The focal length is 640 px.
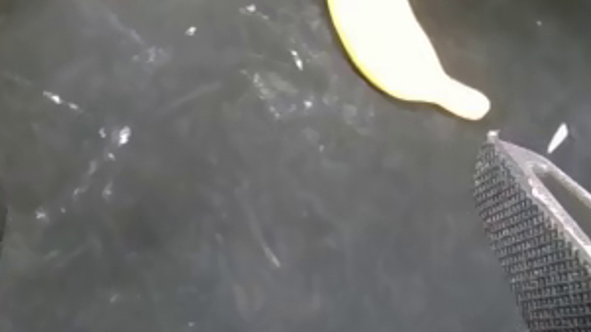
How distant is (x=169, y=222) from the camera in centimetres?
27.2

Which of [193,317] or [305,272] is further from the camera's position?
[305,272]

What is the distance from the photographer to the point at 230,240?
0.28 meters

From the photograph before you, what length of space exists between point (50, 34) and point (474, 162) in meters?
0.22

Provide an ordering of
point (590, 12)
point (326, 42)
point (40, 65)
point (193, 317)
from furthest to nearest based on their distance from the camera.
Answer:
point (590, 12), point (326, 42), point (40, 65), point (193, 317)

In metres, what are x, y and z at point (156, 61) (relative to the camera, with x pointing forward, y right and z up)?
(0.302, -0.068, 0.050)

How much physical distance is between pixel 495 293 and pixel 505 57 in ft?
0.46

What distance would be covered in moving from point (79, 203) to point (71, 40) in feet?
0.27

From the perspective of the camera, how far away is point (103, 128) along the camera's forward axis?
0.913ft

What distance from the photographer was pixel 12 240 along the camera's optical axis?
245mm

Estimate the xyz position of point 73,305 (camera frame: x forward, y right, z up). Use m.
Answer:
(0.243, -0.089, -0.056)

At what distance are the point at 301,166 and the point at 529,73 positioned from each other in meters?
0.15

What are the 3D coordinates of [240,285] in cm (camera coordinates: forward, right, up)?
(27.2, -2.4, -5.2)

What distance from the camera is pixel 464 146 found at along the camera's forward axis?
1.135 ft

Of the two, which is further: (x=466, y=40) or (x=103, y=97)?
(x=466, y=40)

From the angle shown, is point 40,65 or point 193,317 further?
point 40,65

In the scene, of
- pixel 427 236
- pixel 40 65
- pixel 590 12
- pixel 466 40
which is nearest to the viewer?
pixel 40 65

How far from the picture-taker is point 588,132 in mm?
379

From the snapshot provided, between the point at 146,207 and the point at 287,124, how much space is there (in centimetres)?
8.3

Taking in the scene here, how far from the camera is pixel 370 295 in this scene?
11.54 inches

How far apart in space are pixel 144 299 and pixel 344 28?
0.562 feet

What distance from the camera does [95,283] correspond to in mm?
250

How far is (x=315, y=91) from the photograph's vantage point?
1.073 ft
